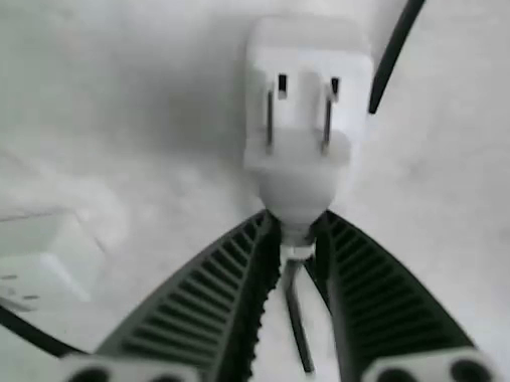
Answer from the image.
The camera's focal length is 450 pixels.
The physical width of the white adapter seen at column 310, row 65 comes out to 0.032 m.
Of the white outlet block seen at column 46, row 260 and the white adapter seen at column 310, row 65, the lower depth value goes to the white adapter.
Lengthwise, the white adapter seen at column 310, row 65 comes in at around 0.058 m.
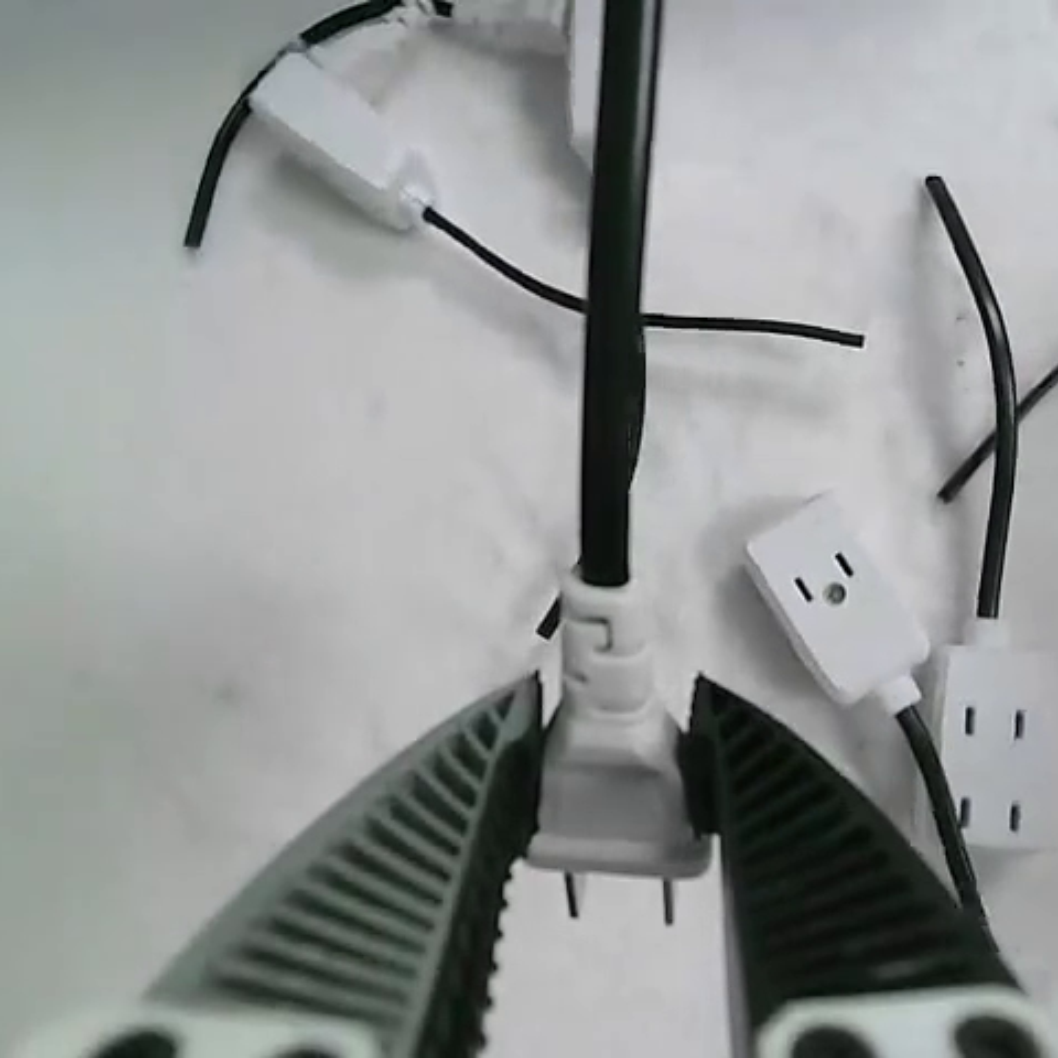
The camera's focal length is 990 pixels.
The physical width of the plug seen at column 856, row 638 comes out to 0.030 m.
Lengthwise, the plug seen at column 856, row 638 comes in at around 0.058 m.
